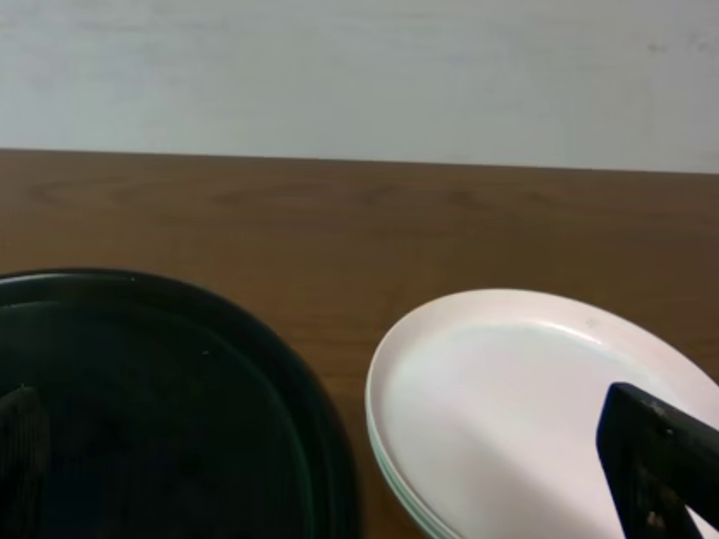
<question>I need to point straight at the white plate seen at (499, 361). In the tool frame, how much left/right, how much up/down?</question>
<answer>right 11.0 cm, down 13.9 cm</answer>
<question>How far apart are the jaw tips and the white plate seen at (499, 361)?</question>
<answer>26.7 cm</answer>
